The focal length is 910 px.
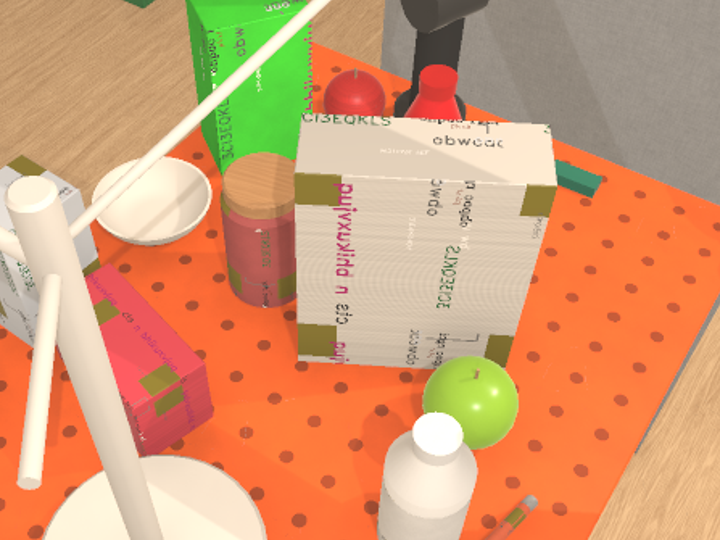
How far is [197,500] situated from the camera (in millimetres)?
635

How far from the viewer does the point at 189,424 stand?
67.9 cm

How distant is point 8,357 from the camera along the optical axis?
2.385 feet

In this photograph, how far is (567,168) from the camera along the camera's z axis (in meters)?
0.88

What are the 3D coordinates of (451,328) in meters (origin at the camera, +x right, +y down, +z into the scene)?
(0.069, 0.044, 0.695)

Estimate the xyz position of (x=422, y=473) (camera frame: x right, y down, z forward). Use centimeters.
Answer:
(3.8, 12.3, 54.8)

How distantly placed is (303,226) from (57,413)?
253 mm

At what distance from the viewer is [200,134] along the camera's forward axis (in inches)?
36.03

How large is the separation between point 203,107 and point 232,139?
468 mm

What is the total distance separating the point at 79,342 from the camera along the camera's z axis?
411 millimetres

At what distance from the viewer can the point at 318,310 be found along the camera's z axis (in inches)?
26.99

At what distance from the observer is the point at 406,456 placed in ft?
1.82

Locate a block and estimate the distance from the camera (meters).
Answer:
(577, 179), 0.873 meters
